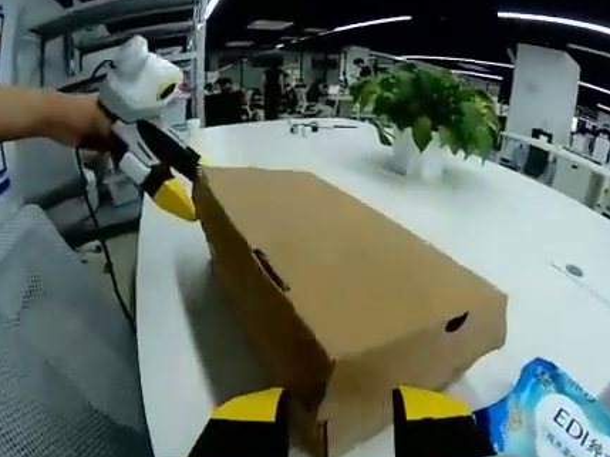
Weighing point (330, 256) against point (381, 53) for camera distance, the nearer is point (330, 256).
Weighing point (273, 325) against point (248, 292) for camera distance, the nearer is point (273, 325).
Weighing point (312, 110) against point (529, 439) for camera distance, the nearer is point (529, 439).
